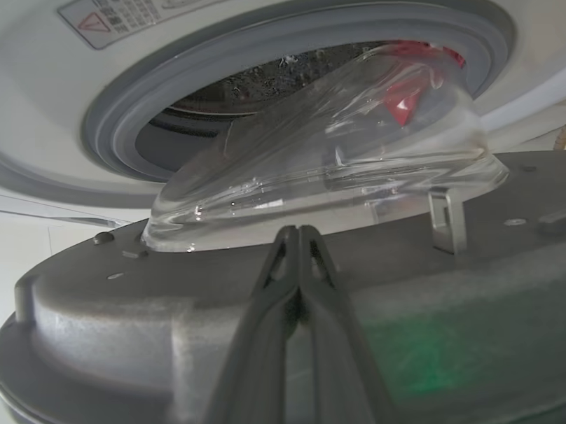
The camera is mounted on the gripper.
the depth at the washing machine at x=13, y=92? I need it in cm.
Approx. 16.8cm
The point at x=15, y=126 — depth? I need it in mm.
Approx. 197mm
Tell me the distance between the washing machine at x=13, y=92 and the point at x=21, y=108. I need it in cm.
Approx. 1.6cm
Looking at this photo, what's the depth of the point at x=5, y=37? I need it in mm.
Approx. 132mm
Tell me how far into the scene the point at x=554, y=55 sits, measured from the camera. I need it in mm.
Approx. 221mm
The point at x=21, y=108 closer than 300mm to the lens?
Yes
